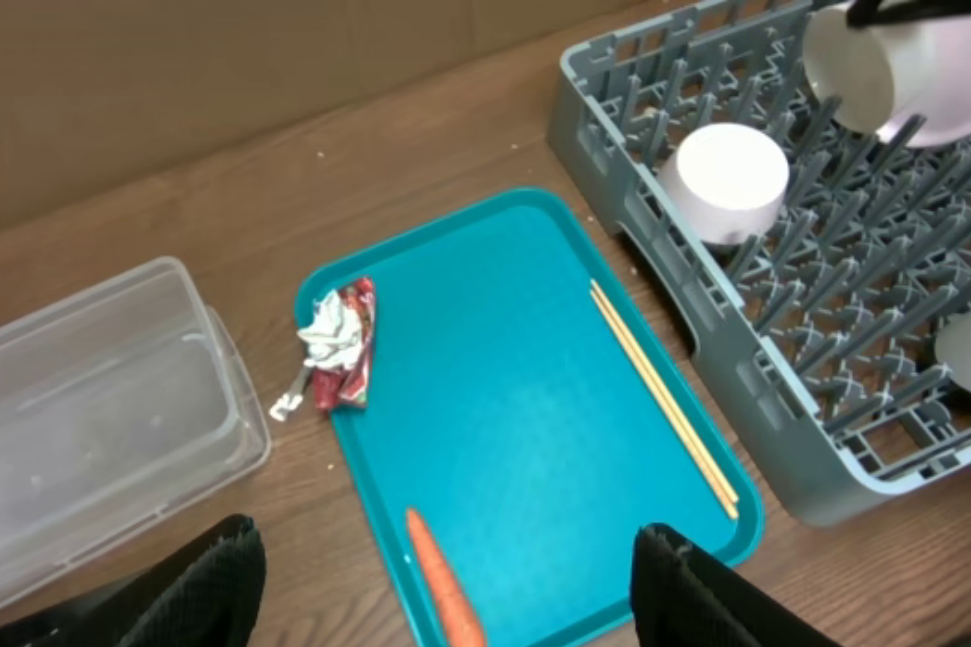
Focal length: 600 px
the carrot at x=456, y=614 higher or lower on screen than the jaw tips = lower
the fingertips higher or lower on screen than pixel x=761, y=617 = higher
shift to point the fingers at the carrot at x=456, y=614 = right by 6mm, then down by 320mm
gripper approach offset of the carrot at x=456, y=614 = 247mm
